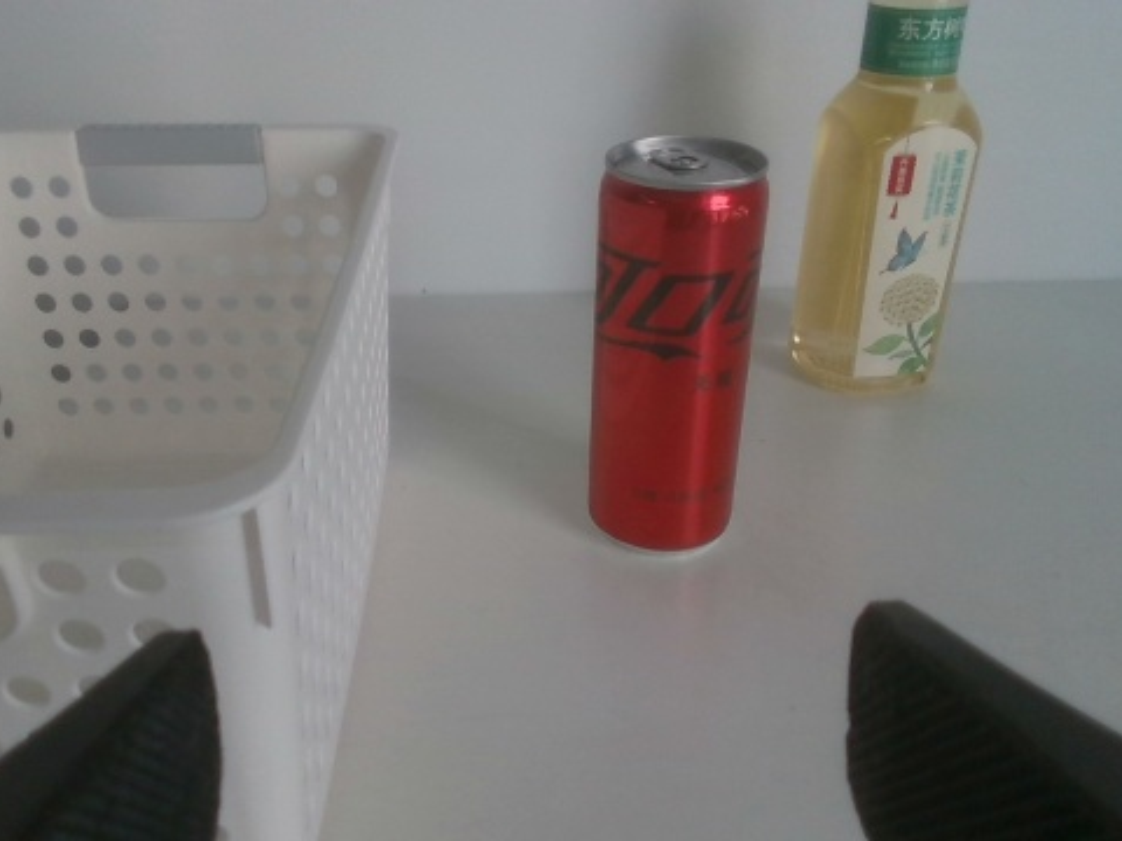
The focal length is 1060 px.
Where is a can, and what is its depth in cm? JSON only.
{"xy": [679, 339], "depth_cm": 34.9}
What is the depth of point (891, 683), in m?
0.106
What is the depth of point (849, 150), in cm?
46.3
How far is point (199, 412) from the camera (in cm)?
46.1
